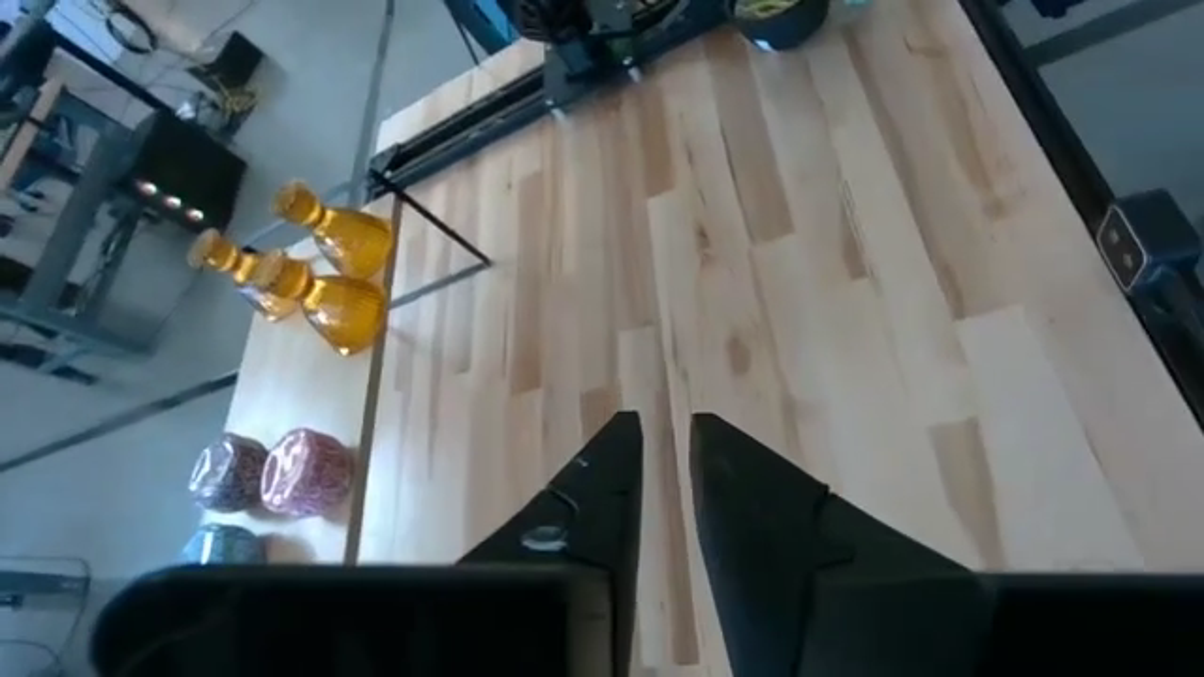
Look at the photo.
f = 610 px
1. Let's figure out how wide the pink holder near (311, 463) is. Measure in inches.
2.4 in
